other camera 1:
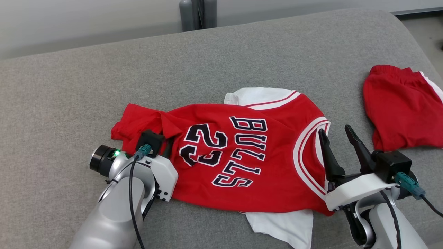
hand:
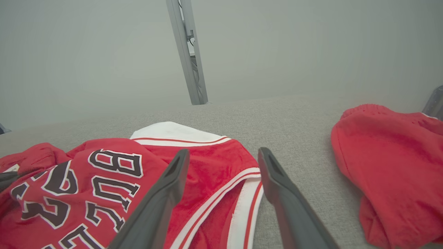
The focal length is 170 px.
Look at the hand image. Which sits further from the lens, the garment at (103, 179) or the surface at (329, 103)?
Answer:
the surface at (329, 103)
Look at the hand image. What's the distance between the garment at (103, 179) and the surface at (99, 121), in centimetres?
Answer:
27.6 centimeters
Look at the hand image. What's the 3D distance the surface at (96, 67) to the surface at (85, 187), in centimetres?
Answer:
59.6 centimeters
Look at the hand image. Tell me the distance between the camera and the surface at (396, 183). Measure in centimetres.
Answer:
13.9 centimeters
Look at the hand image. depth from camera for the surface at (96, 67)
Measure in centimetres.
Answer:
59.2 centimeters
